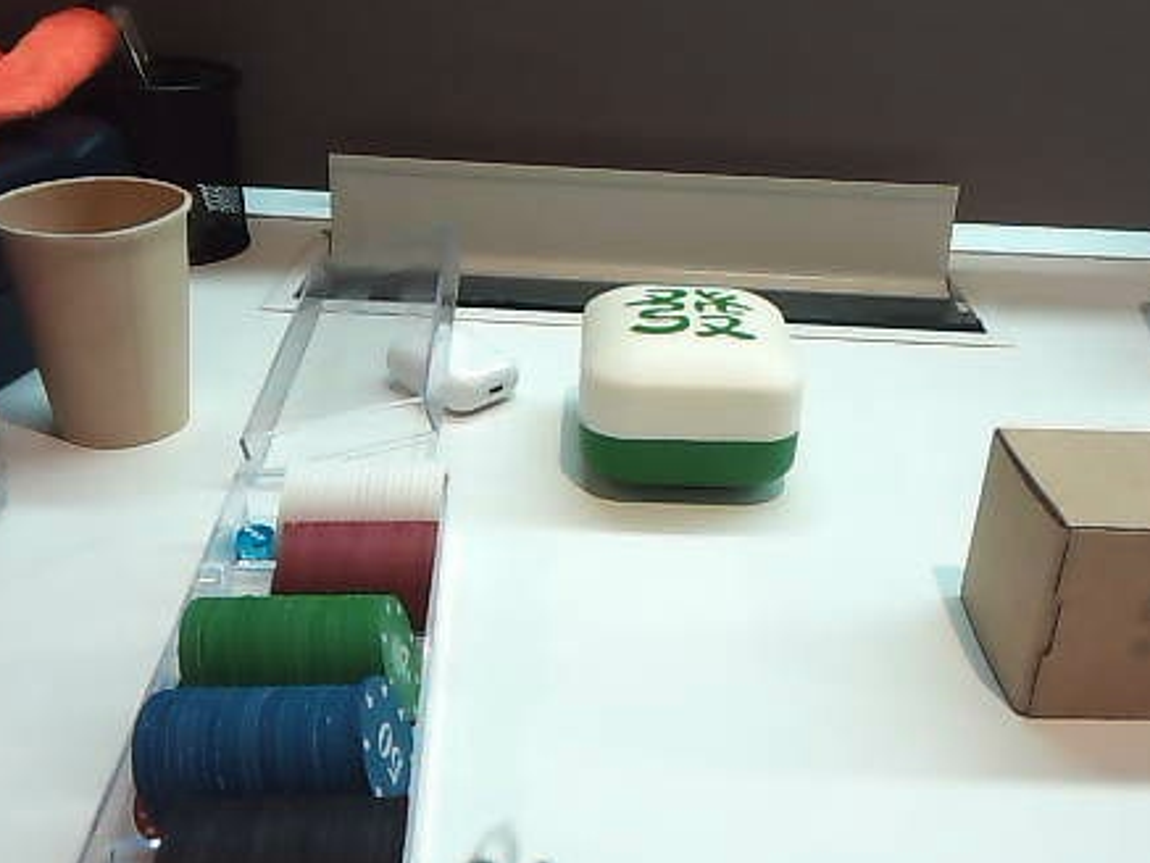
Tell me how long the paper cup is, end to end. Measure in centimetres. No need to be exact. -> 11 cm
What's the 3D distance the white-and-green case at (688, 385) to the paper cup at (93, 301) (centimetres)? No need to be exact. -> 23 cm
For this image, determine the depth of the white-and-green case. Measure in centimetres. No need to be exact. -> 45 cm
